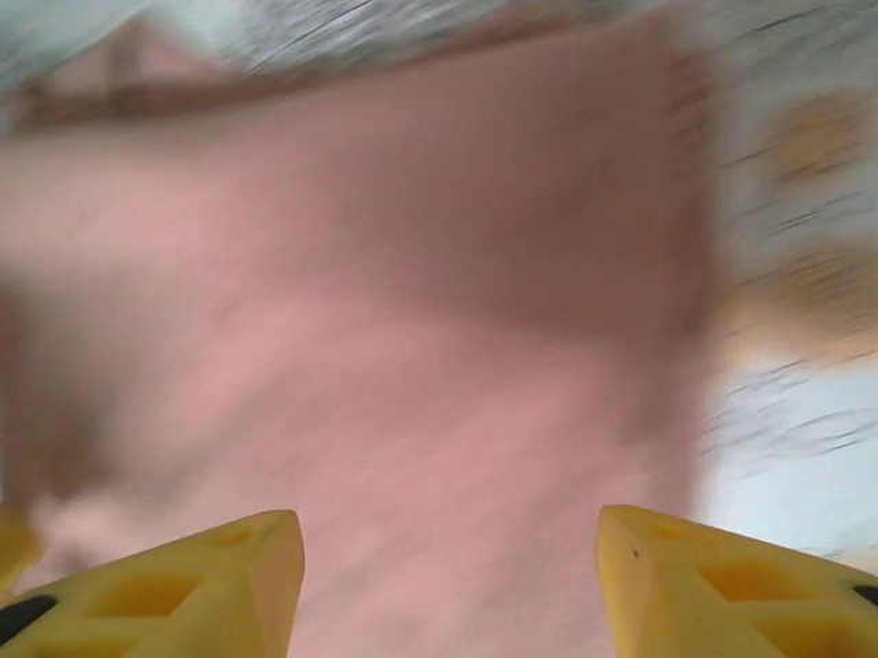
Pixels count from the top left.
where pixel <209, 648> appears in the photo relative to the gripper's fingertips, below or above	below
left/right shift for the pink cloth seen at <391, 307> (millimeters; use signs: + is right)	-16
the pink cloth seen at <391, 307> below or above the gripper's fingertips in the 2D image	above
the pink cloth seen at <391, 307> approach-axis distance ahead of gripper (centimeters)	8.4
